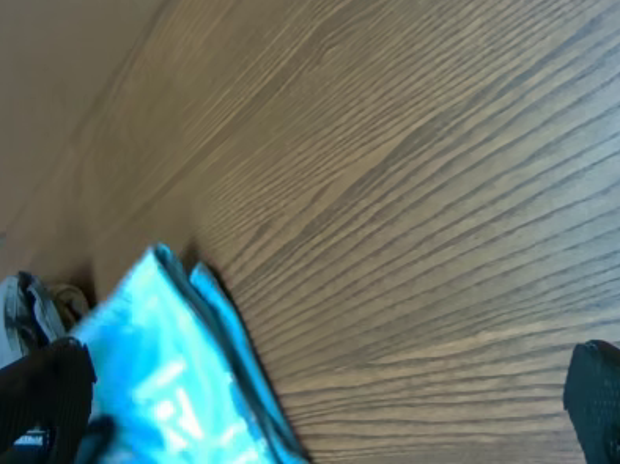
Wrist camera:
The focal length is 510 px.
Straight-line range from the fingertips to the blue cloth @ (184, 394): 372 millimeters.
